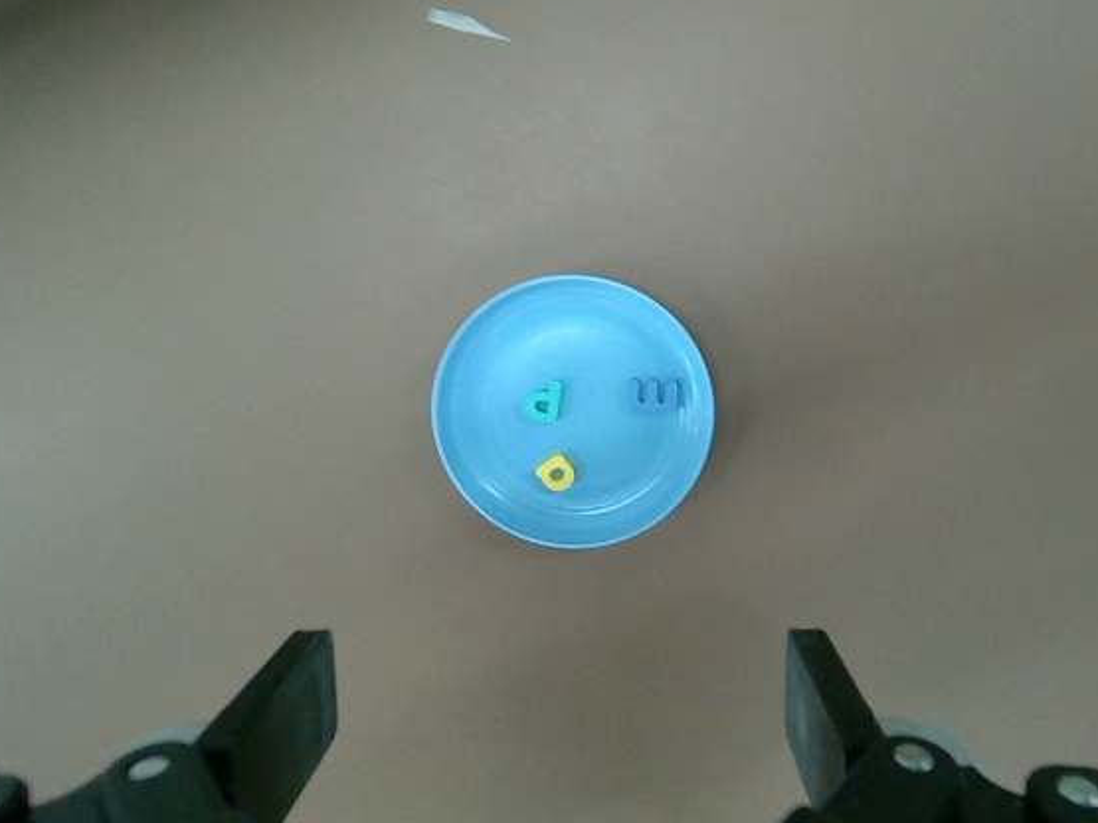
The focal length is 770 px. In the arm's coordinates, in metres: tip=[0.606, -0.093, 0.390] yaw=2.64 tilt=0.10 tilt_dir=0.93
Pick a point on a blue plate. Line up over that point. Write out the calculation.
Blue plate: at (566, 341)
Where the gripper would land: (604, 341)
Offset right in the image ≈ -0.027 m
Offset up in the image ≈ 0.001 m
Image right, in the arm's axes = (cos(yaw), sin(yaw)) = (cos(2.64), sin(2.64)) = (-0.877, 0.481)
Image up, in the arm's axes = (-sin(yaw), cos(yaw)) = (-0.481, -0.877)
Move = offset right * image right + offset up * image up = -0.027 * (-0.877, 0.481) + 0.001 * (-0.481, -0.877) = (0.023, -0.014) m
Goal = tip + move = (0.606, -0.093) + (0.023, -0.014) = (0.629, -0.107) m
Distance to move = sqrt(0.023^2 + (-0.014)^2) = 0.027 m
Lined up before moving (within 0.02 m)? 0.027 >= 0.02, so no
